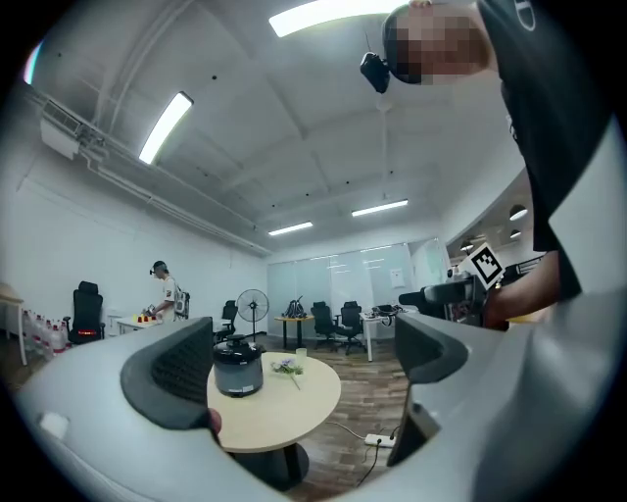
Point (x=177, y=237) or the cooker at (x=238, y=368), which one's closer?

the cooker at (x=238, y=368)

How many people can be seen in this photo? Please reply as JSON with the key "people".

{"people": 2}

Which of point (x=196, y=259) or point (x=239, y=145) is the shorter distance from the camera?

point (x=239, y=145)

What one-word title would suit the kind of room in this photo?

Office

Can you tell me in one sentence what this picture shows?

A wide-angle view from a gripper shows an office-like room with a dark cooker and some flowers on a round table, office chairs, and two people, one close by on the right and one further back on the left.

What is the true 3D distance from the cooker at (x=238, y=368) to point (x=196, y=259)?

approximately 3.52 m

